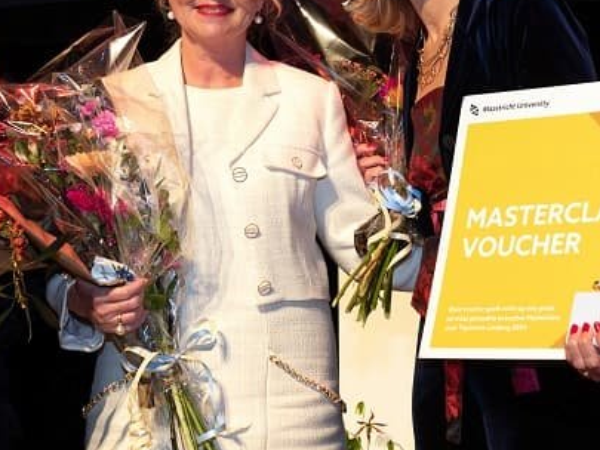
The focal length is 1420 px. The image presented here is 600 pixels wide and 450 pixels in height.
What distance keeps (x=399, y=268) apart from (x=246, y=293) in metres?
0.27

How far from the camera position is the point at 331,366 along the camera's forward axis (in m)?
2.39

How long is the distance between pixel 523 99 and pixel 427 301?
0.37 metres

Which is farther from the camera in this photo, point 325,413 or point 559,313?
point 325,413

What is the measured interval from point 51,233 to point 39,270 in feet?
0.43

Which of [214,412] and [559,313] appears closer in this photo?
[559,313]

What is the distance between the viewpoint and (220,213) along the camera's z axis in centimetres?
235

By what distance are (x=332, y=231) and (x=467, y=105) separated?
42 centimetres

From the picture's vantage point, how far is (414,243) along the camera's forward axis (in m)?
2.33

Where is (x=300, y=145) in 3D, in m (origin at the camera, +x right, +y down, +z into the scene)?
(0.00, -0.13, 2.41)

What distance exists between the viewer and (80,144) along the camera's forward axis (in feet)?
7.39

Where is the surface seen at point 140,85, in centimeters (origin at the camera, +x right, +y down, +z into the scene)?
(-27, -23, 237)

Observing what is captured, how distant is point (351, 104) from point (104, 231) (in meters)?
0.53

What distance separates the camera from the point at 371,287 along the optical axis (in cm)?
239

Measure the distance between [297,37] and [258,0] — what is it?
12 centimetres

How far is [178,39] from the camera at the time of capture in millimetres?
2523

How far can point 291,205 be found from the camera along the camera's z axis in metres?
2.38

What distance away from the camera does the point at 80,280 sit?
2.26m

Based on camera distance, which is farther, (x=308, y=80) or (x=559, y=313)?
(x=308, y=80)

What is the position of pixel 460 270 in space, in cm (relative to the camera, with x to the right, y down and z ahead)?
(23, 6, 204)

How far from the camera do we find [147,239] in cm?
224
